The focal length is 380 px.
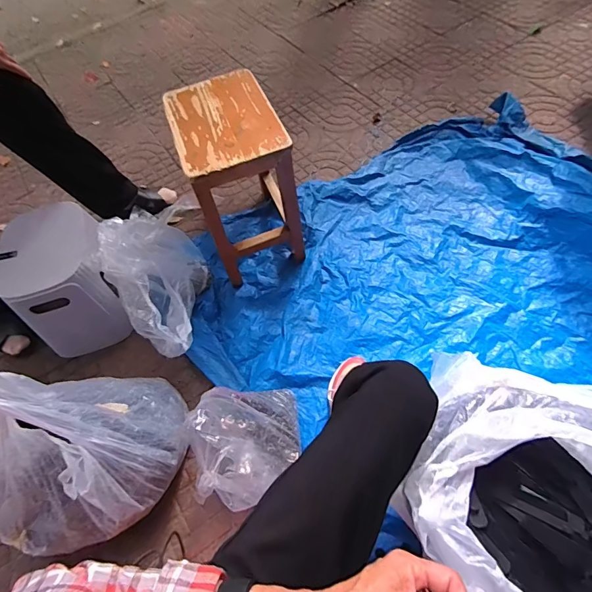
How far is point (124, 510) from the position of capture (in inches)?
26.08

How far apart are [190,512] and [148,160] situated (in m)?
1.19

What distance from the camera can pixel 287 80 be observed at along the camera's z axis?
63.68 inches

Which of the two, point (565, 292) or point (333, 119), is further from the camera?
point (333, 119)

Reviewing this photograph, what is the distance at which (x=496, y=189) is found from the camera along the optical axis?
1.15 m

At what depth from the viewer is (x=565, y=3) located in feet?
5.59

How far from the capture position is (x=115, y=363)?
3.295 feet

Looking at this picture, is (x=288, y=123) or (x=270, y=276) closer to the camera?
(x=270, y=276)

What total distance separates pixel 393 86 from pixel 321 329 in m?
1.09

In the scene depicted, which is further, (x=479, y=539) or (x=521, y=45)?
(x=521, y=45)

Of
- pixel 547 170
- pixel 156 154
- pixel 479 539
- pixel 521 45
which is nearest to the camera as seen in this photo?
pixel 479 539

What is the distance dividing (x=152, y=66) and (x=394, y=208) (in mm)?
1415

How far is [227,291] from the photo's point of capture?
109.2 cm

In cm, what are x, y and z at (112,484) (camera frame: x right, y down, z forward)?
(-30.4, 31.1, 63.5)

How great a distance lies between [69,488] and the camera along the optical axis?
1.955ft

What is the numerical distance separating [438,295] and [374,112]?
0.81 meters

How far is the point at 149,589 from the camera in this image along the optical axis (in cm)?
28.5

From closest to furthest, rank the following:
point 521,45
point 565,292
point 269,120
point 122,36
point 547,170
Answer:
point 269,120 → point 565,292 → point 547,170 → point 521,45 → point 122,36

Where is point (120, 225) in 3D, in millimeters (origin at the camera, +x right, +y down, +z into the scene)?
(-382, -152, 835)

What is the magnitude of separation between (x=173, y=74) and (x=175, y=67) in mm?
50

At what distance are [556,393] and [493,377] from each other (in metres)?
0.11

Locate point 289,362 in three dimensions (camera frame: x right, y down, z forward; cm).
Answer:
(-1.5, 16.4, 94.2)

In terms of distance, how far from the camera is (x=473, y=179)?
1191 mm
